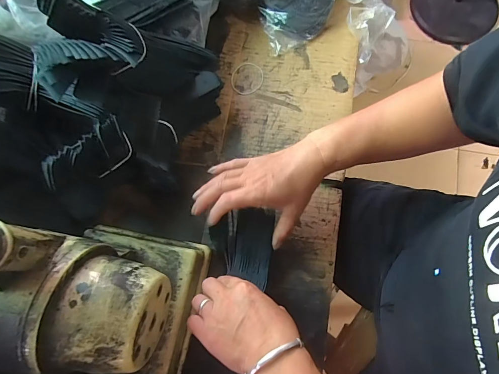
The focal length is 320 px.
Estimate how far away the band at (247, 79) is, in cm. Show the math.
Edges: (247, 61), (247, 96)
Real size ≈ 5.7 cm
Apparent size = 96 − 61 = 35 px
Depth = focal length × real size / apparent size = 320 × 5.7 / 35 = 52.1 cm
